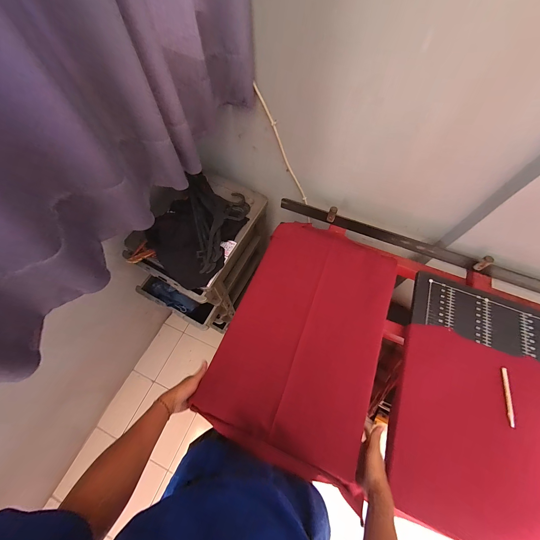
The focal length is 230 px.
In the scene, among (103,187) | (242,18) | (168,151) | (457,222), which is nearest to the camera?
(103,187)

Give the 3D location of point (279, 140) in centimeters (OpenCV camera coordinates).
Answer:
(3.2, -43.6, 79.2)

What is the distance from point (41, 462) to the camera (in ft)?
3.874

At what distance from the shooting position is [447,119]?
0.607 metres

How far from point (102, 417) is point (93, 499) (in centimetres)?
136.5

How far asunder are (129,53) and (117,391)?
5.605ft

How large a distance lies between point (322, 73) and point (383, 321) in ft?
2.306

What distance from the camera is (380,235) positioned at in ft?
2.778

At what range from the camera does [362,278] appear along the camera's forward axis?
2.427 feet

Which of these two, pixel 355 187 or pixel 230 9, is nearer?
pixel 230 9

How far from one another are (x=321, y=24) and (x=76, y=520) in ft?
3.307

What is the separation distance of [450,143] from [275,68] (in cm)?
52.1

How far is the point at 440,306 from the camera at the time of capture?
0.715 metres

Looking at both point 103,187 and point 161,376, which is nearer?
point 103,187

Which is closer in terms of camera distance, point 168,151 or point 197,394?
point 168,151

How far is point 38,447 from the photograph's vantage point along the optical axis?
1.158 meters

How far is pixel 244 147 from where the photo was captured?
0.897 meters

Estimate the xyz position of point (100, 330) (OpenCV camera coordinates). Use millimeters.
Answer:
(-905, 323, 1241)

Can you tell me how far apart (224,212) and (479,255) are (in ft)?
2.893

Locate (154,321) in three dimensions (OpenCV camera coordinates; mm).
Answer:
(-752, 337, 1515)

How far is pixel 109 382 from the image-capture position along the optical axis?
140.1 cm

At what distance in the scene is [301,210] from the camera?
861 millimetres

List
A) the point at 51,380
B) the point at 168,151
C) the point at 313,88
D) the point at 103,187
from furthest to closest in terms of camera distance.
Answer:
1. the point at 51,380
2. the point at 313,88
3. the point at 168,151
4. the point at 103,187
